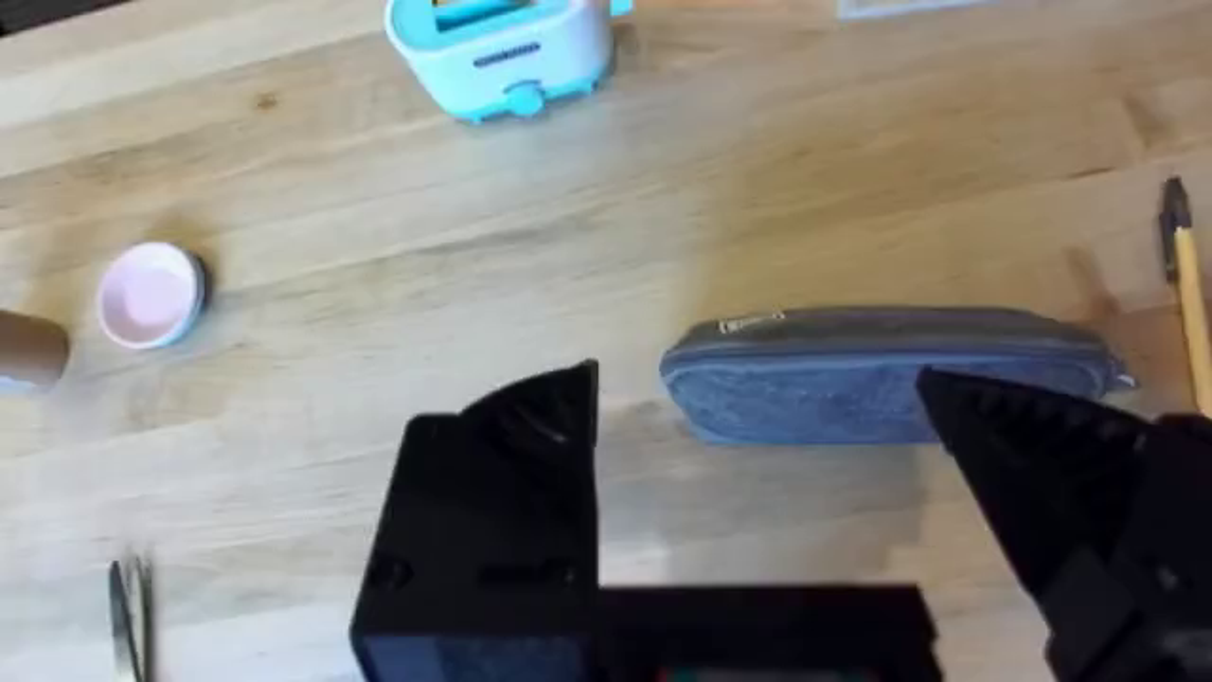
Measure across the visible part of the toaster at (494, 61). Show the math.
Actual size ≈ 13.5 cm
Edge pixels: (408, 61), (610, 61)
Size in the image = 610 - 408 = 202 px
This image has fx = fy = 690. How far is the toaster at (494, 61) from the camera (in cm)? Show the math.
Depth = focal length × actual size / size in the image = 690 × 13.5 / 202 = 46.1 cm
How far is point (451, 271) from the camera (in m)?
0.495
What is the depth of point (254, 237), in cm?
52.6
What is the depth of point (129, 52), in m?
0.585
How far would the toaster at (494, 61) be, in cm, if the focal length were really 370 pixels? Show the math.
Depth = focal length × actual size / size in the image = 370 × 13.5 / 202 = 24.7 cm
